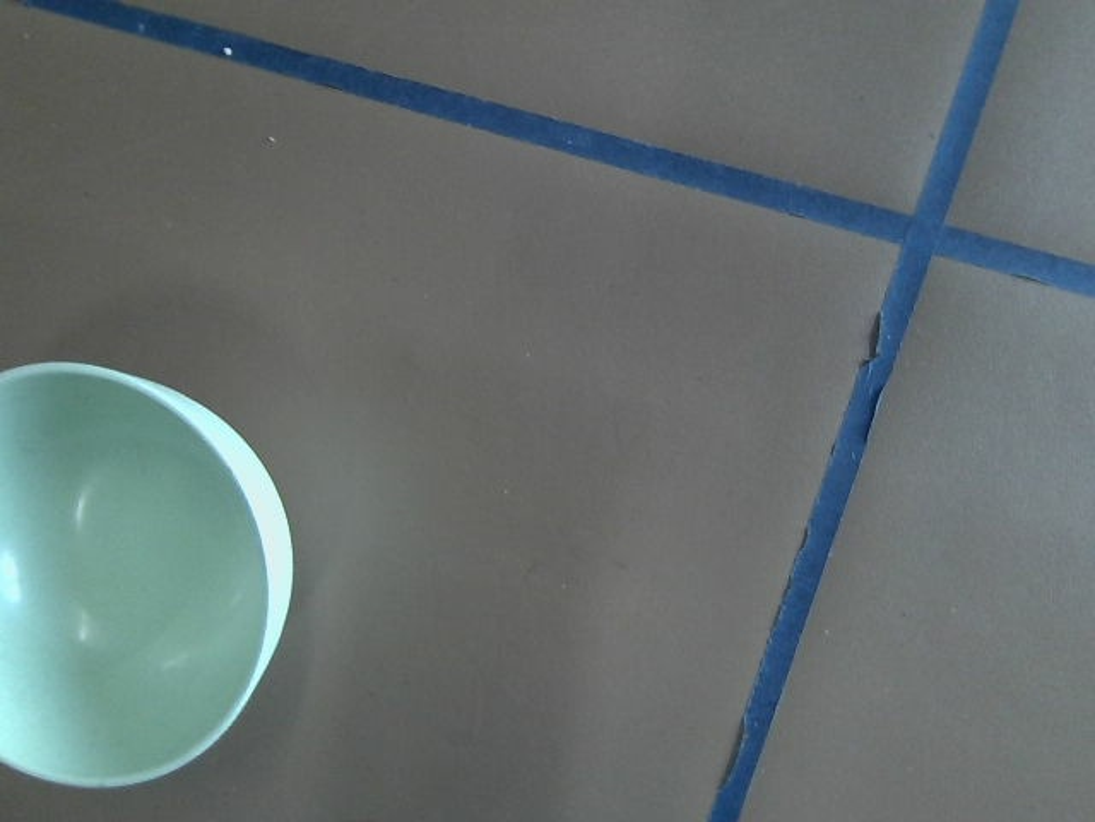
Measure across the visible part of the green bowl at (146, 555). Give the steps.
Actual span: about 12.6 cm
Edges: (146, 381), (146, 780)
Span in the image = 780 - 381 = 399 px
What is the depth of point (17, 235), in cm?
30.0
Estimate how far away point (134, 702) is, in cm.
27.5
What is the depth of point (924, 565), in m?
0.270
